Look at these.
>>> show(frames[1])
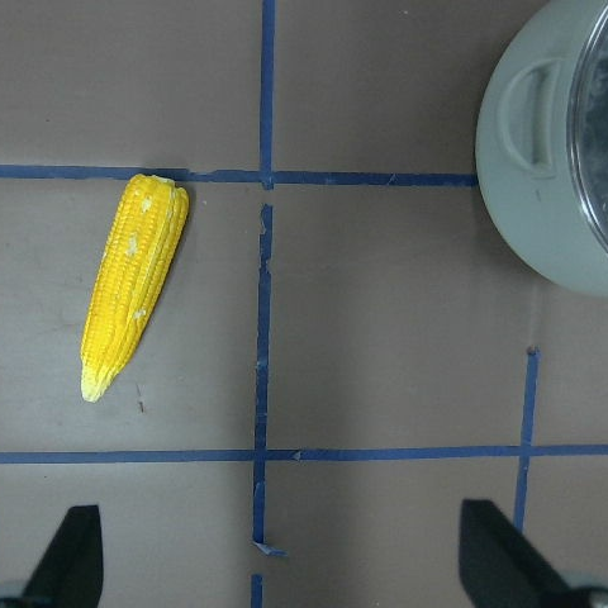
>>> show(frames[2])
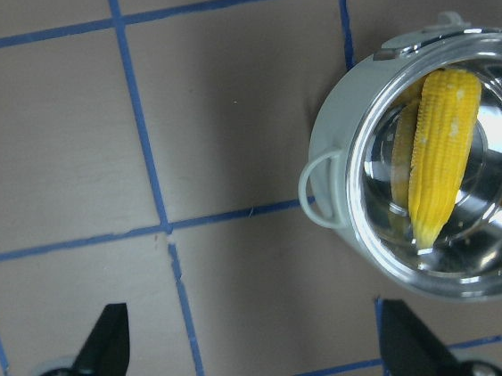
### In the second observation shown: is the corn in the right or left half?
right

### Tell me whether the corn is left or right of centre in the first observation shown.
left

